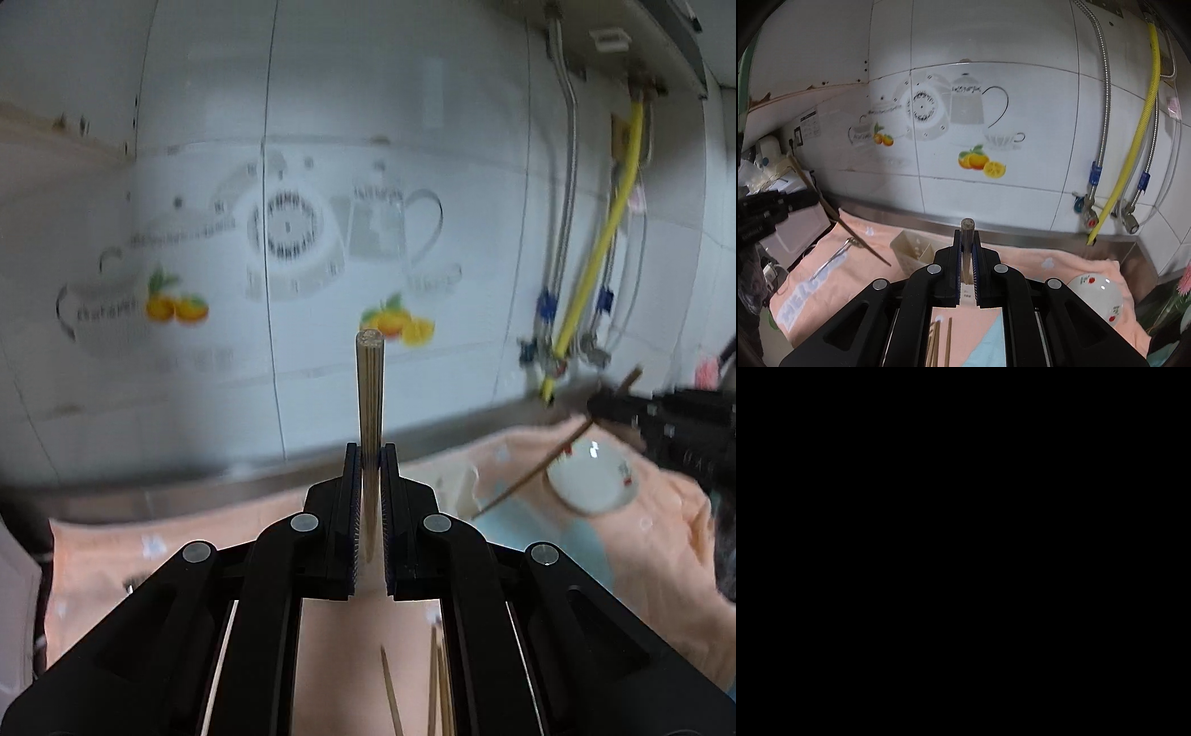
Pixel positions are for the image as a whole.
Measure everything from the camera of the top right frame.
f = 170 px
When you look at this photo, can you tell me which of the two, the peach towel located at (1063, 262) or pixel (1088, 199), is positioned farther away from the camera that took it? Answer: peach towel located at (1063, 262)
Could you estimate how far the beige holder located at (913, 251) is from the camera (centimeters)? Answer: 38.3
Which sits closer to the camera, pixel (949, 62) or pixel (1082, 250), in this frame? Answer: pixel (949, 62)
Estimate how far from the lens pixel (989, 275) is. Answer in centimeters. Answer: 7.3
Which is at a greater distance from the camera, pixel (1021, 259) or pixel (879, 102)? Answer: pixel (1021, 259)
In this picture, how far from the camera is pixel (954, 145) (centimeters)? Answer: 34.7
